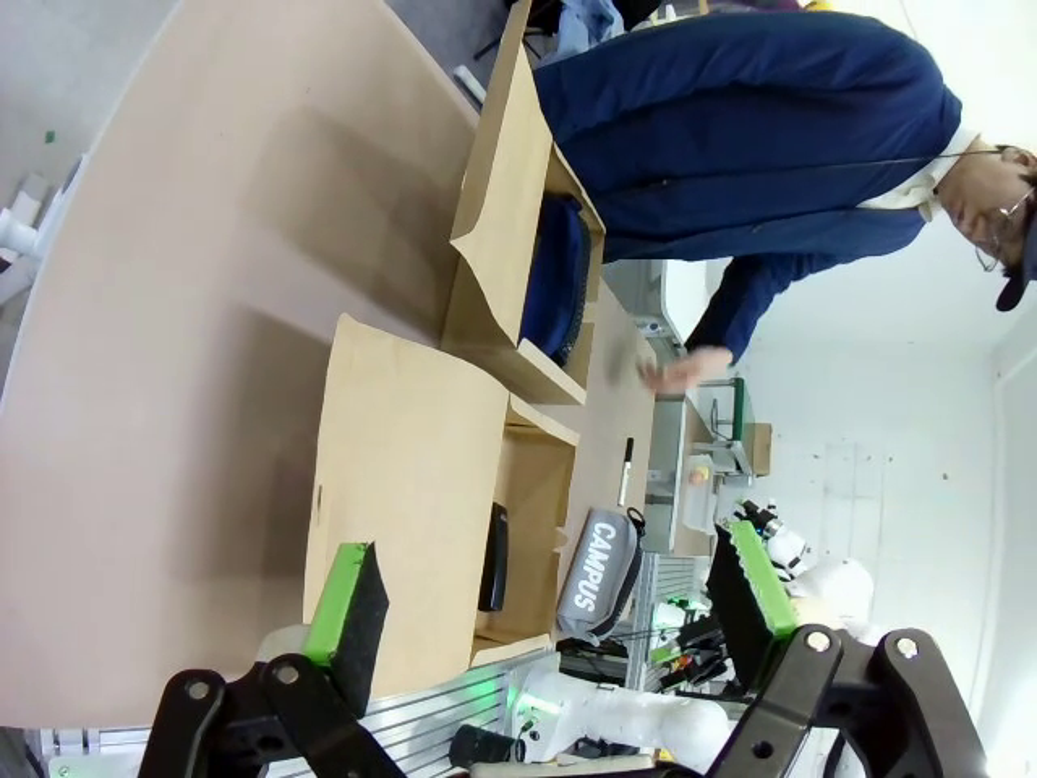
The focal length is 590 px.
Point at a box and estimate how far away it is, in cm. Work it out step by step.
Pixel: (426, 441)
Endpoints: (415, 690), (458, 360)
Size in pixels = √((458 − 415)² + (690 − 360)²) = 333 px
Physical size ≈ 24.3 cm
Depth = focal length × physical size ÷ size in pixels = 590 × 24.3 ÷ 333 = 43.1 cm
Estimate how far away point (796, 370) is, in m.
3.502
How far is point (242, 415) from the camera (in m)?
0.363
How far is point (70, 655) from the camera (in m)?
0.239
